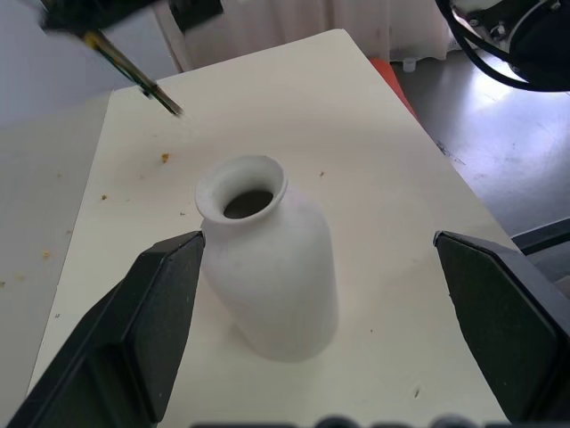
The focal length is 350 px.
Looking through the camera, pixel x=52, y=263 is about 34 centimeters away.
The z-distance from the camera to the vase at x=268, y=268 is 16 centimeters.
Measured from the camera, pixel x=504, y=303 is 7 centimeters away.
